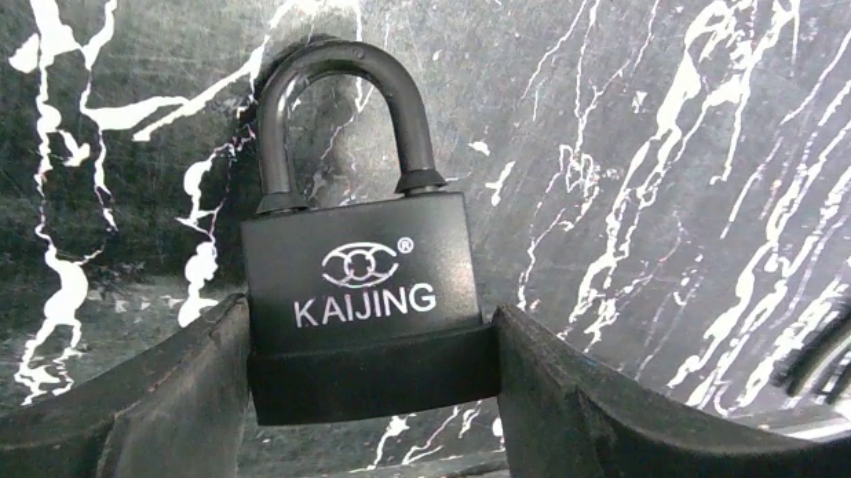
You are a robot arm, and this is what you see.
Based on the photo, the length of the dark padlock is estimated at 8.7 cm.
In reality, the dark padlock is 4.9 cm wide.
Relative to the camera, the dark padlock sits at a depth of 13.2 cm.
